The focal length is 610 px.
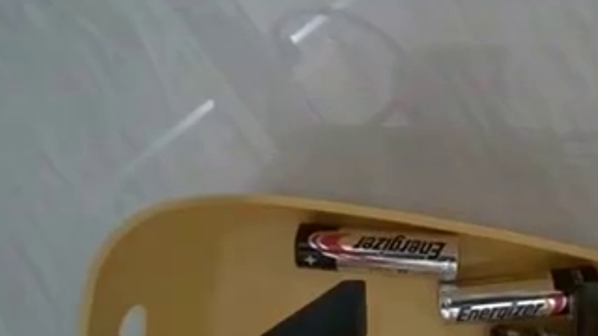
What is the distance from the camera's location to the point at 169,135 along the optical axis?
21.4 centimetres

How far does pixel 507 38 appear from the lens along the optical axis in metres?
0.18

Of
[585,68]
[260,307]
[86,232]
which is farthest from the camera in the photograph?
[86,232]

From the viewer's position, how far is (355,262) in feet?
0.59

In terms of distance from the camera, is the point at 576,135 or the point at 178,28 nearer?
the point at 576,135

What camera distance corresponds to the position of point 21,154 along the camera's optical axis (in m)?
0.23

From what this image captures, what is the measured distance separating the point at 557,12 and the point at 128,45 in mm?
138

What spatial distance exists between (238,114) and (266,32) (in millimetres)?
28

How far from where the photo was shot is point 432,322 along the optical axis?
193mm

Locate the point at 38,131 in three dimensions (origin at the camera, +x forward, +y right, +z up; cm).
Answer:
(22.7, -8.6, 1.2)

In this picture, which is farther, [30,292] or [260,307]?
[30,292]

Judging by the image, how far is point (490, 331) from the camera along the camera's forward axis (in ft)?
0.61

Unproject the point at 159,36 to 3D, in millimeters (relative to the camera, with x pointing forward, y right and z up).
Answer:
(210, -43, 42)

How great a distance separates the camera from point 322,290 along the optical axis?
0.20 meters

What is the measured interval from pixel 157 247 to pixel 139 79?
6.8 centimetres

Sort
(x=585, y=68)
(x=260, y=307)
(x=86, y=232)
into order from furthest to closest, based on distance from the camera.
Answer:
(x=86, y=232) > (x=260, y=307) > (x=585, y=68)

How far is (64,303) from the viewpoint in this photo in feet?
0.77

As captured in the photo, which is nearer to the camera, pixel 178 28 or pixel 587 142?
pixel 587 142

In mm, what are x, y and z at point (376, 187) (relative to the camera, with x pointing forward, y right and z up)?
(197, 26, -6)

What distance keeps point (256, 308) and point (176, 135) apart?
63mm

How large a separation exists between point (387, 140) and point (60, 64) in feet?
0.37

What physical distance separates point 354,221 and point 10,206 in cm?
12.5

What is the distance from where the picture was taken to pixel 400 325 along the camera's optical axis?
196 mm
